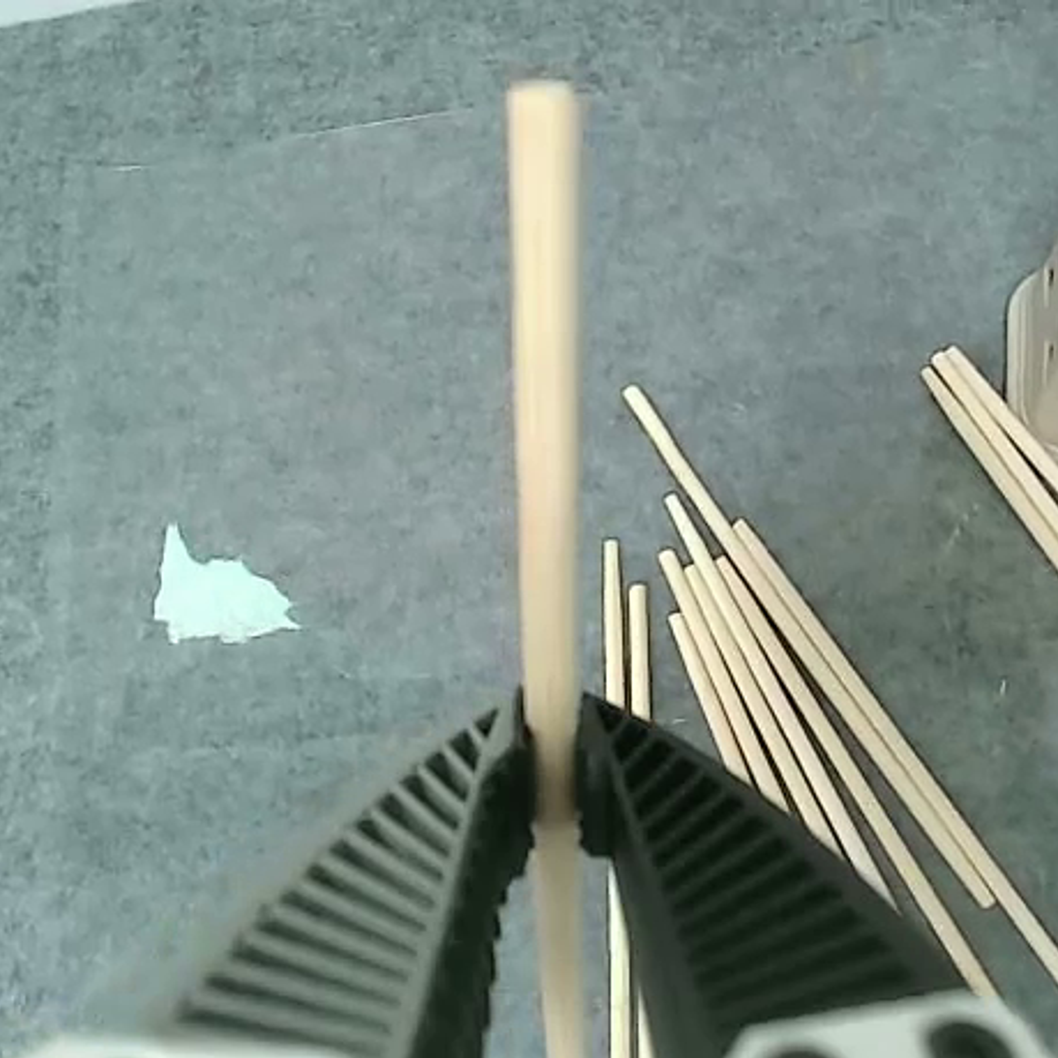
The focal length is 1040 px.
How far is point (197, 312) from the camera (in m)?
0.380
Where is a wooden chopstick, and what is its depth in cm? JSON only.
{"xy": [545, 393], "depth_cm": 10.5}
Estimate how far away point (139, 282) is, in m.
0.386
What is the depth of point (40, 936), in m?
0.315
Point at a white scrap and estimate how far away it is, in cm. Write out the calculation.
Pixel: (220, 595)
Edge pixels: (157, 584), (275, 584)
Span in the image = 275 - 157 = 118 px
Real span ~ 4.0 cm
Depth = focal length * real span / span in the image = 1040 * 4.0 / 118 = 35.3 cm
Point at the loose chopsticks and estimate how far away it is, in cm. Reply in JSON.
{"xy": [805, 692], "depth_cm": 31.6}
